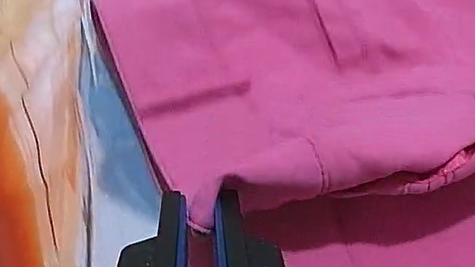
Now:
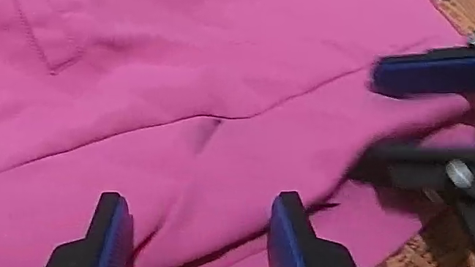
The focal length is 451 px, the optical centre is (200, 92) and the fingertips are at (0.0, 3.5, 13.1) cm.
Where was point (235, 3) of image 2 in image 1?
[465, 41]
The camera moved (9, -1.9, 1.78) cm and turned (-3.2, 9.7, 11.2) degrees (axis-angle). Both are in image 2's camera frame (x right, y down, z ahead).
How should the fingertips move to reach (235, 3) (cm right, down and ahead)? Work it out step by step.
Same point in image 1: (465, 41)
Lens distortion: too large to triangulate
Depth ≈ 23.7 cm
Right of the camera = (x - centre x) × depth / focal length = (235 - 200) × 23.7 / 451 = 1.8 cm
Down from the camera = (y - centre y) × depth / focal length = (3 - 92) × 23.7 / 451 = -4.7 cm
Offset = (right, down, depth) - fingertips = (1.8, -4.7, 23.7) - (0.0, 3.5, 13.1) = (1.8, -8.2, 10.6) cm
Is that point where the fingertips would close? no
